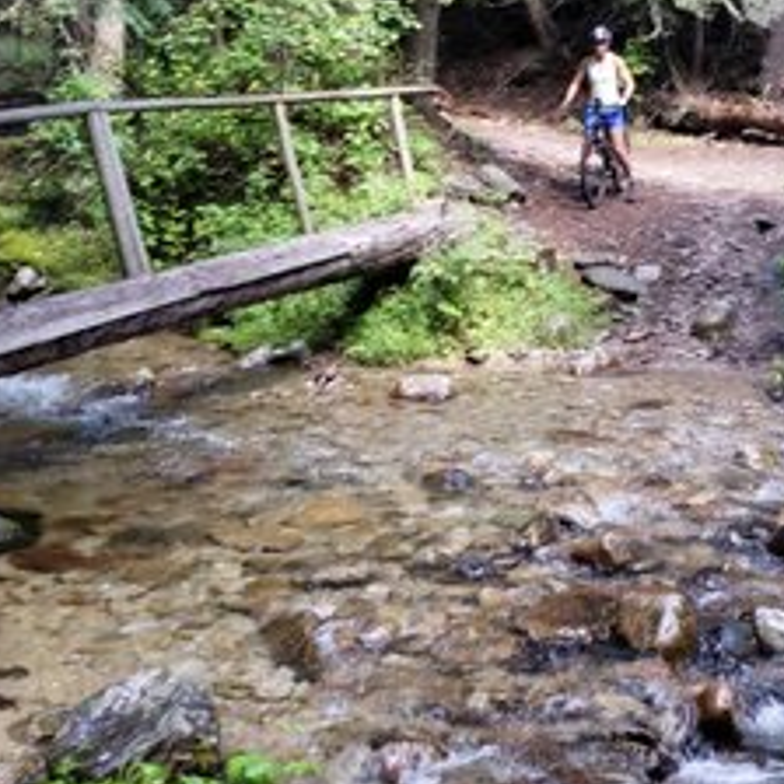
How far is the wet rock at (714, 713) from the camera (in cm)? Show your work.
Edge pixels: (710, 680), (723, 747)
True size ≈ 29.0 cm
Apparent size = √((723 − 710)² + (747 − 680)²) = 68 px
Focal length ≈ 1290 px
Depth = focal length × true size / apparent size = 1290 × 29.0 / 68 = 550.1 cm
